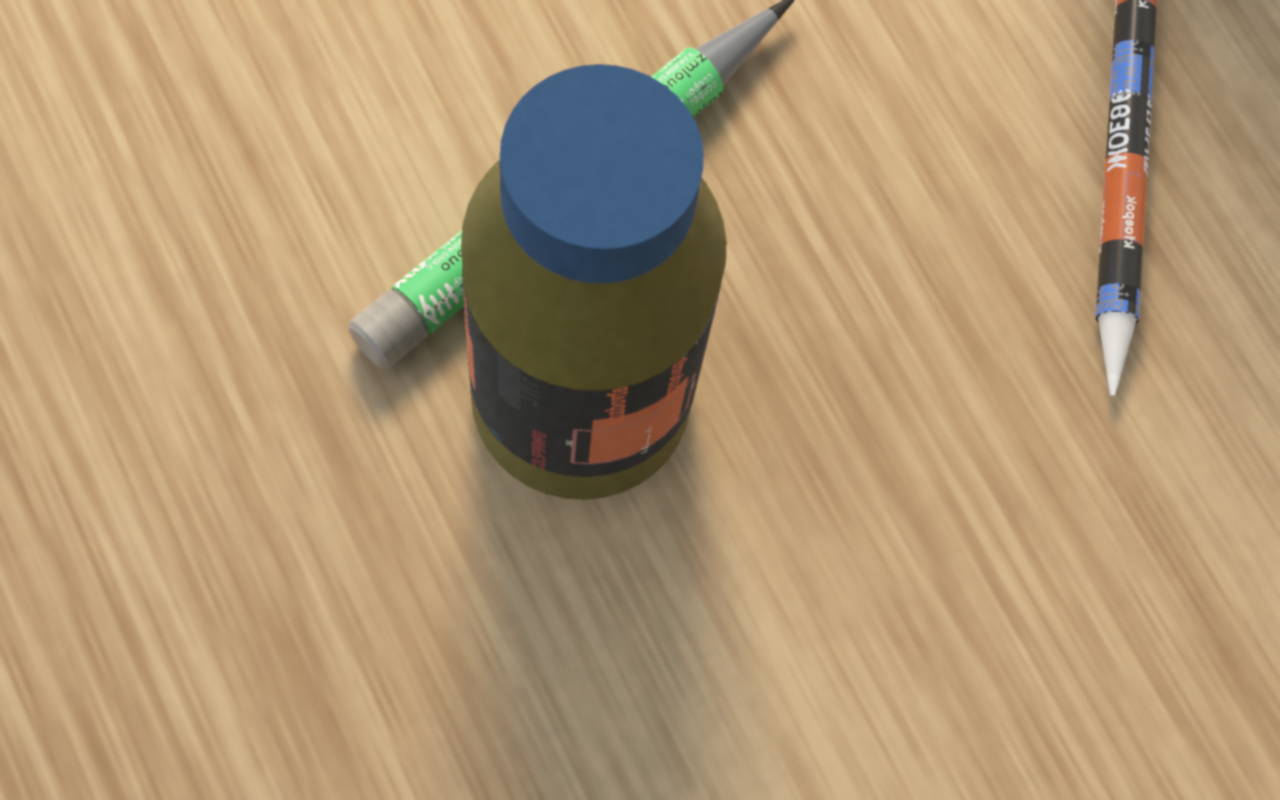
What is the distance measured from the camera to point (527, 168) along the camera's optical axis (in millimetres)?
293

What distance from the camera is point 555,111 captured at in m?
0.296

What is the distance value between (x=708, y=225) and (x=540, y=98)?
37 mm

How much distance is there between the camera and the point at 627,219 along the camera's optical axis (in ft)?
0.956

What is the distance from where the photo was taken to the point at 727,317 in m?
0.400

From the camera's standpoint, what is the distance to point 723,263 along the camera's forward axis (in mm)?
324

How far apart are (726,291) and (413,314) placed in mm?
63

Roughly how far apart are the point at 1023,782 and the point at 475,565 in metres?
0.110

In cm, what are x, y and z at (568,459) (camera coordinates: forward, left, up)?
(36.2, 1.3, -1.1)

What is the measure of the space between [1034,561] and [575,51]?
14.0 cm

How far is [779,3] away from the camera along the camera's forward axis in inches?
16.41

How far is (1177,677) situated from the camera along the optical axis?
381 millimetres

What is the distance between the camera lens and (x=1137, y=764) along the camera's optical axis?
14.76 inches

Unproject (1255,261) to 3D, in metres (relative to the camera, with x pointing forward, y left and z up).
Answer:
(0.411, -0.126, 0.028)

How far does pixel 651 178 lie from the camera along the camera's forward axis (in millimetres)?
294

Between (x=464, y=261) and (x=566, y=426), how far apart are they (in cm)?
3.9

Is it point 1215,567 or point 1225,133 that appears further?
point 1225,133

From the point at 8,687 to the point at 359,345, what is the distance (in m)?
0.091

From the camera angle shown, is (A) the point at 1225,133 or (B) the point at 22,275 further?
(A) the point at 1225,133

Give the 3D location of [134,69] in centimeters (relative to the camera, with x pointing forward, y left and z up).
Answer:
(41.1, 10.3, 6.8)
